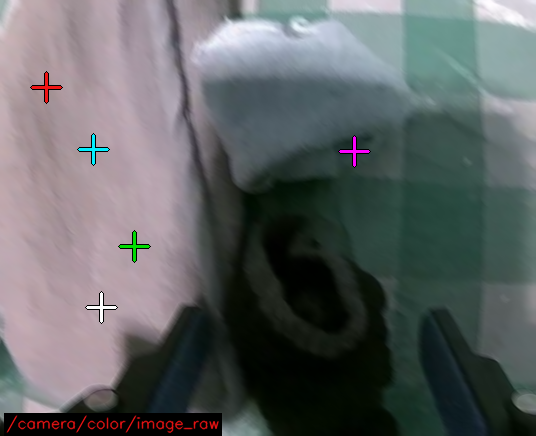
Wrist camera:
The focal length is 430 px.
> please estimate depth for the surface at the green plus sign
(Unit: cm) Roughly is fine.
13
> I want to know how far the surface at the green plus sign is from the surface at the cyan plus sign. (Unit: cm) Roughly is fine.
3
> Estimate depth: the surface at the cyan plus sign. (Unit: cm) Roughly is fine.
13
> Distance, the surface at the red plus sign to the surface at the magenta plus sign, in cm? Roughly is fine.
10
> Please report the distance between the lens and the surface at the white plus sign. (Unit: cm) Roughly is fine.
13
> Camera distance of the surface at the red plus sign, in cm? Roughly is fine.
13
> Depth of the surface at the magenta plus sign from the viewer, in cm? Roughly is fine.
13
